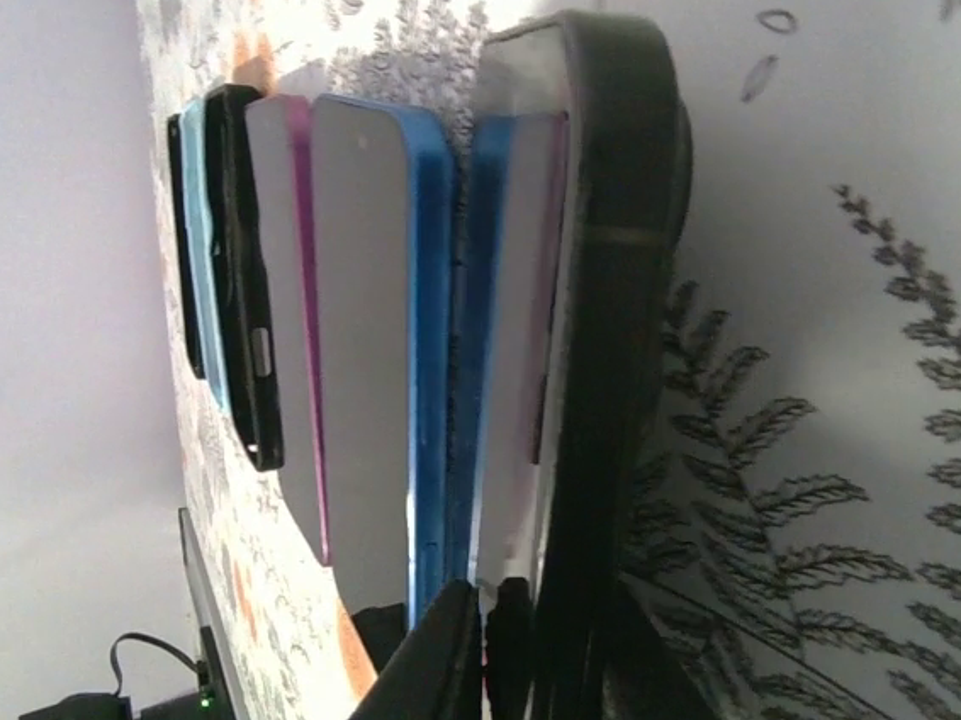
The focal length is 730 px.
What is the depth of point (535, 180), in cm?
8.9
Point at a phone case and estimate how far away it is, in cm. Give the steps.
Location: (280, 116)
Endpoints: (276, 95), (319, 560)
Apparent span = sqrt((319 - 276)^2 + (560 - 95)^2) = 467 px
True span: about 14.2 cm
Depth = focal length * true span / apparent span = 730 * 14.2 / 467 = 22.2 cm
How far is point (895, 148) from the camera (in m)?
0.063
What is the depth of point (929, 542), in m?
0.065
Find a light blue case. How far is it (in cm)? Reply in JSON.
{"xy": [201, 162], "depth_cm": 32.7}
